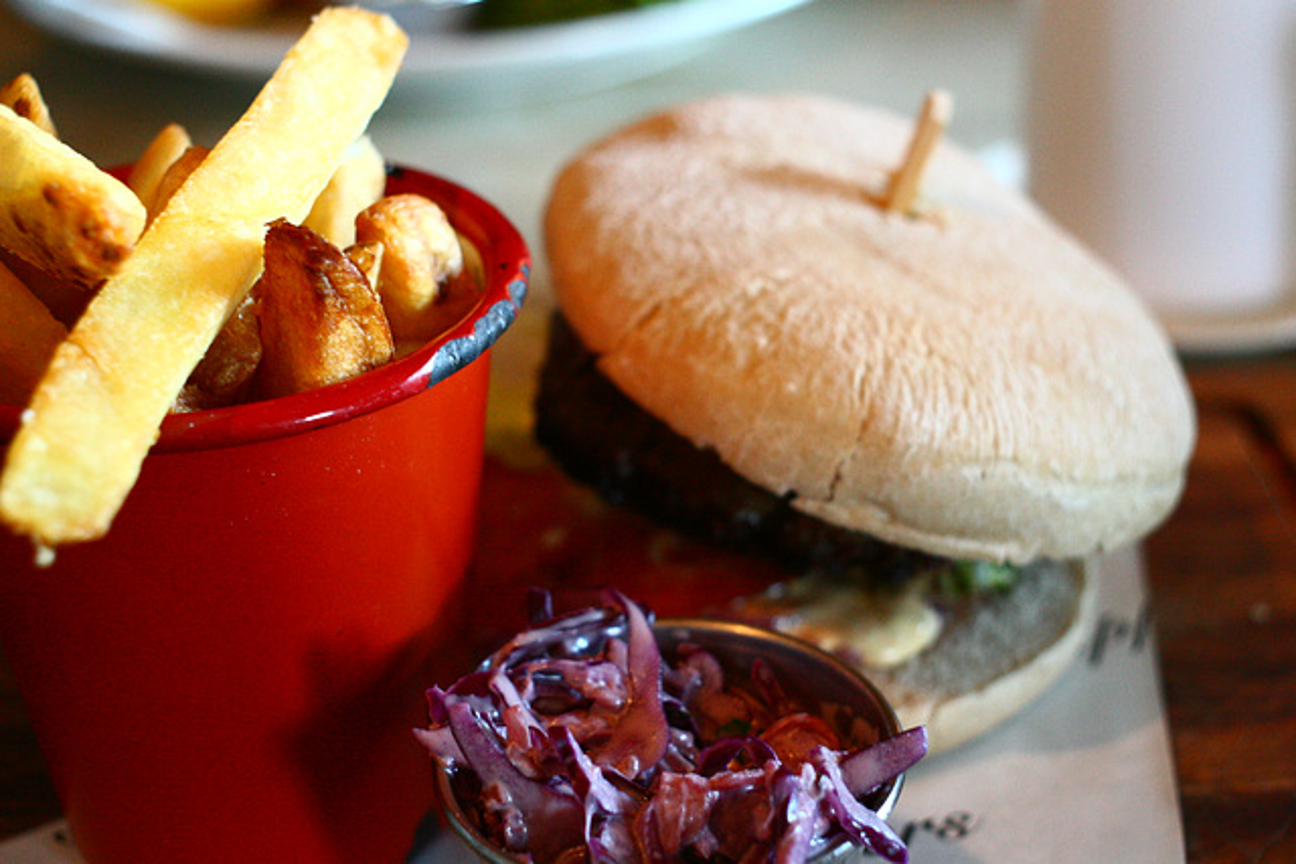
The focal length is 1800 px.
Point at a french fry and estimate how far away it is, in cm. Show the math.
Position in the image: (314, 314)
Edge pixels: (296, 225), (331, 383)
Apparent size = √((331 - 296)² + (383 - 225)²) = 162 px
Physical size ≈ 2.0 cm
Distance from the camera = focal length · physical size / apparent size = 1800 · 2.0 / 162 = 22.2 cm
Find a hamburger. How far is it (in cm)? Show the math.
Position in the image: (859, 387)
Edge pixels: (574, 162), (1096, 575)
Apparent size = √((1096 - 574)² + (575 - 162)²) = 666 px
Physical size ≈ 11.5 cm
Distance from the camera = focal length · physical size / apparent size = 1800 · 11.5 / 666 = 31.1 cm
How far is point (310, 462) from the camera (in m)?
0.232
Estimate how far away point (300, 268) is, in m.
0.219
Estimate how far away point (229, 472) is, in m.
0.225
